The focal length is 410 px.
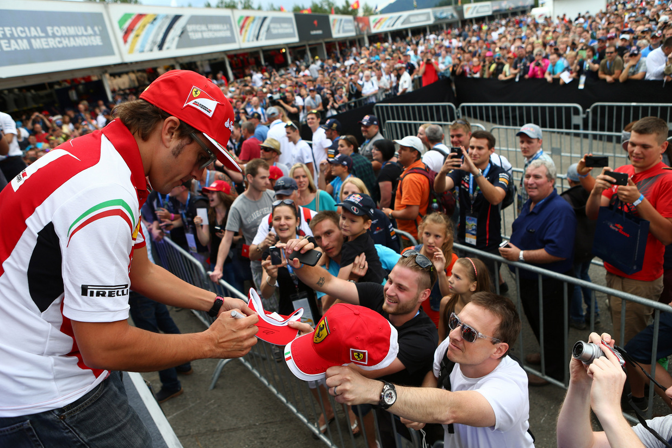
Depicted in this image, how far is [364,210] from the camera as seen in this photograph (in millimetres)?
3496

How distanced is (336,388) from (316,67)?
84.2ft

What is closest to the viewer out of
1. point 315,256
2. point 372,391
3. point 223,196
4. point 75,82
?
point 372,391

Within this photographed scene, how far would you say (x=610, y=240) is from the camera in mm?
3459

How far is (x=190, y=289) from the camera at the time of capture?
2.16m

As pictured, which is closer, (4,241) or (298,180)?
(4,241)

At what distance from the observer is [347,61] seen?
29.0 meters

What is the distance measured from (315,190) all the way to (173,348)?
154 inches

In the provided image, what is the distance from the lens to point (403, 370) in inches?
92.4

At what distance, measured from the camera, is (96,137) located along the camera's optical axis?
156cm

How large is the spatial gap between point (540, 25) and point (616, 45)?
18.8 m

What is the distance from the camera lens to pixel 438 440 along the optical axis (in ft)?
8.09

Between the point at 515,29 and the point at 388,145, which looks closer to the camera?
the point at 388,145

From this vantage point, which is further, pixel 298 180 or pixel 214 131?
pixel 298 180

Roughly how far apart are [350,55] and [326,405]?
115 ft

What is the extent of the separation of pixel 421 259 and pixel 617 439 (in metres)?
1.41

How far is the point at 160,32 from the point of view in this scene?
1985cm

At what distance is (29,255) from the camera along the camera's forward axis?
1.35 metres

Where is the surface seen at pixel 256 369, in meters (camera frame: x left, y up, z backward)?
(0.82, -1.48, -4.20)

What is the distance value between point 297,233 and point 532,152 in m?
3.00

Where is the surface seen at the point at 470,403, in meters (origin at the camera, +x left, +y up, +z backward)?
(-0.58, -0.78, -1.78)

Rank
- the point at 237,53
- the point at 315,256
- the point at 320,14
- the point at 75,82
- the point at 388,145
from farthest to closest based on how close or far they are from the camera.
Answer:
the point at 320,14 → the point at 237,53 → the point at 75,82 → the point at 388,145 → the point at 315,256

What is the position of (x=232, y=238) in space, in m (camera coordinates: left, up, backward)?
(1.19, -0.16, -4.75)
